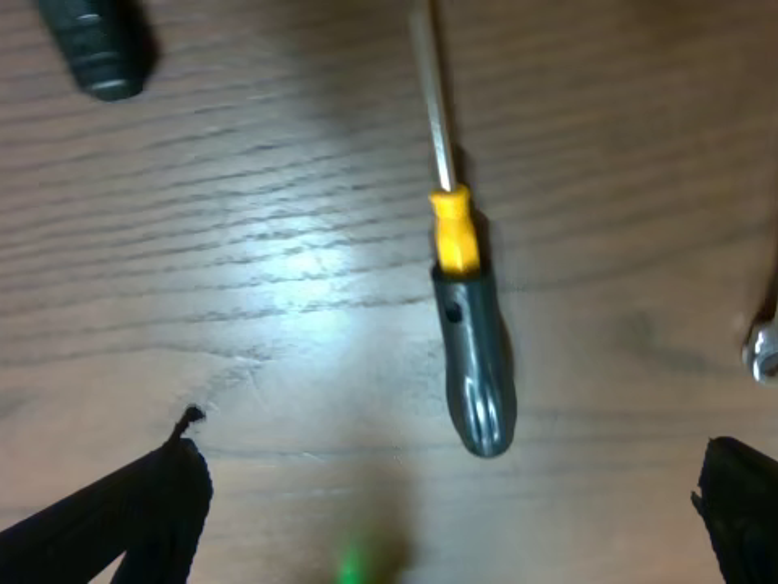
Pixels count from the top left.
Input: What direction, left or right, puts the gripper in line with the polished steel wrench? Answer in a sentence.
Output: Pretty sure it's right.
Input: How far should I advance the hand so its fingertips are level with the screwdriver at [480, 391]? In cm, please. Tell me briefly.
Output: 6.6 centimeters along the approach axis.
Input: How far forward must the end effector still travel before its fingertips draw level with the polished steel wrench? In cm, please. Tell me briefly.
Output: The polished steel wrench: 8.3 centimeters.
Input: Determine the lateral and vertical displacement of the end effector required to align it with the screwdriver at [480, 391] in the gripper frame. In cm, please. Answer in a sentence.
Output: Move the gripper 1.0 centimeters to the right and 2.7 centimeters down.
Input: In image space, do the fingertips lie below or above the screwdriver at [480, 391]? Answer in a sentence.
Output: The fingertips appear below the screwdriver at [480, 391] in the picture.
